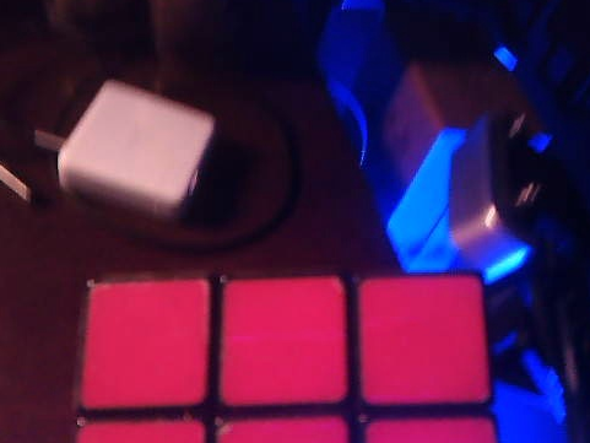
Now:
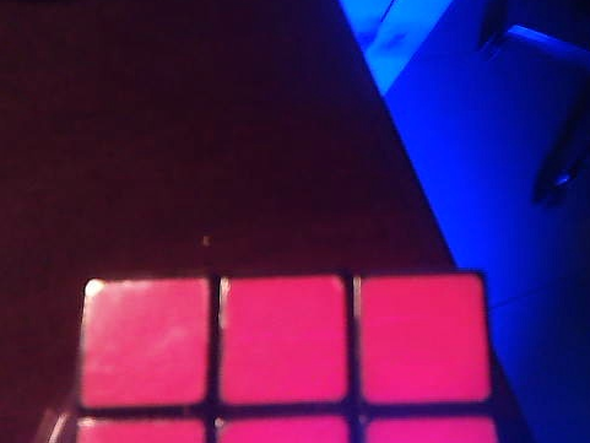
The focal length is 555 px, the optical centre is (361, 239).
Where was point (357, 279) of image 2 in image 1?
moved
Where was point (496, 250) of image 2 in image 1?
[546, 430]
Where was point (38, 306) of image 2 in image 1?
out of view
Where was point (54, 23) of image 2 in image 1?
[214, 269]
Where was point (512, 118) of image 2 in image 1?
hidden
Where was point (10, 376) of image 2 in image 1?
out of view
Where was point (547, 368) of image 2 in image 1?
out of view
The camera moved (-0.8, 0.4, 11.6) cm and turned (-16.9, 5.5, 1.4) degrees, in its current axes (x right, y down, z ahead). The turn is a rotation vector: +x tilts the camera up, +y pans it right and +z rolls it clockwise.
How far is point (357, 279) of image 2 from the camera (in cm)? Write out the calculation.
In image 1: it moved, so can't triangulate
Estimated depth ≈ 7.7 cm
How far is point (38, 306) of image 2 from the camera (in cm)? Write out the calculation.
In image 1: out of view, so can't triangulate
Estimated depth ≈ 18.7 cm
